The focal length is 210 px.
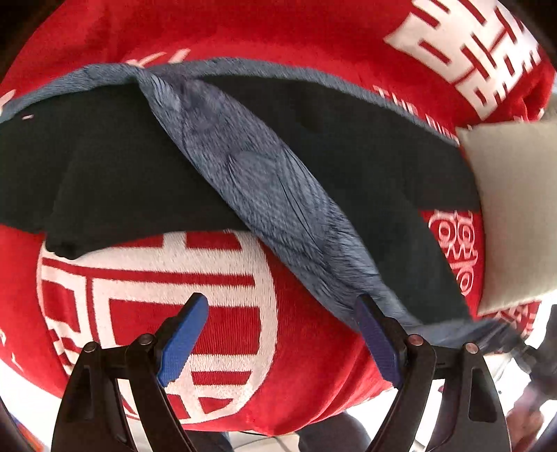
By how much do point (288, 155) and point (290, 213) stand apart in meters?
0.04

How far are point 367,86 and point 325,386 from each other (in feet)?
1.15

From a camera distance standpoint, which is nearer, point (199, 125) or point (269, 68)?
point (199, 125)

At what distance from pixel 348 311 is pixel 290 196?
0.299ft

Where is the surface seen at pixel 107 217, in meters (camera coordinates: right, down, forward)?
(-0.126, -0.015, 0.120)

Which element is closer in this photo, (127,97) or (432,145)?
(127,97)

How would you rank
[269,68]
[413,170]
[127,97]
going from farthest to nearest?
[413,170] > [269,68] > [127,97]

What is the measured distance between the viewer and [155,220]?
5.13 inches

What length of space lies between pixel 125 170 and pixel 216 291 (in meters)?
0.12

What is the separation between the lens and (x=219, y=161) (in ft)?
0.45

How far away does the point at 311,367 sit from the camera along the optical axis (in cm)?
16.1

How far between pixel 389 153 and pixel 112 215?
0.852 ft

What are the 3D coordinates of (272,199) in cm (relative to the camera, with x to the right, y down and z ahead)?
(-0.5, -2.4, 13.8)

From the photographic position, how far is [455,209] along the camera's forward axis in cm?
23.8

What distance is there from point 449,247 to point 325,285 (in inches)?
8.46

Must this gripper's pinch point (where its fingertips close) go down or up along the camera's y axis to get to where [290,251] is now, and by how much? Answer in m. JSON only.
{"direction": "up", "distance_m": 0.025}

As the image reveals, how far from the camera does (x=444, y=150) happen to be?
0.823 feet

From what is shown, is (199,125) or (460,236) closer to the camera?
(199,125)

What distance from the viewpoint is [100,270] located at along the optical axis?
4.71 inches

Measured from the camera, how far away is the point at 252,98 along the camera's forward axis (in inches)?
6.12

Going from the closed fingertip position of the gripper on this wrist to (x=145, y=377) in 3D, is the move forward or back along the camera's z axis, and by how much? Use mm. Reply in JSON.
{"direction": "back", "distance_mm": 81}

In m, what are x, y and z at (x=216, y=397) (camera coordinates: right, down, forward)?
(-0.054, 0.135, 0.139)

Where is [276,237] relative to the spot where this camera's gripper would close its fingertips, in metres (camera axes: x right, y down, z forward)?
(-0.002, -0.034, 0.013)

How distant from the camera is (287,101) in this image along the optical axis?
16.3cm

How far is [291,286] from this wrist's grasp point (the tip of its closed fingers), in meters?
0.03

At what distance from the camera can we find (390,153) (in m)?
0.20

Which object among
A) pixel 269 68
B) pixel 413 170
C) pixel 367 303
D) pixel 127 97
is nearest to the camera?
pixel 367 303
